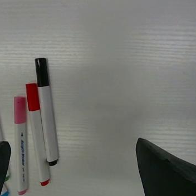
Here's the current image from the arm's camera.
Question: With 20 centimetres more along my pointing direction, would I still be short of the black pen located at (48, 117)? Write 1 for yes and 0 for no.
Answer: 0

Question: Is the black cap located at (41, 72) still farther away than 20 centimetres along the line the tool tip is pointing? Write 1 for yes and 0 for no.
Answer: 0

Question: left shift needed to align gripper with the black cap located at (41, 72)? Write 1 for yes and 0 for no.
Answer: 1

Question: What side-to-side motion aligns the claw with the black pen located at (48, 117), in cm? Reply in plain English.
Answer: Estimate: 3.1 centimetres left.

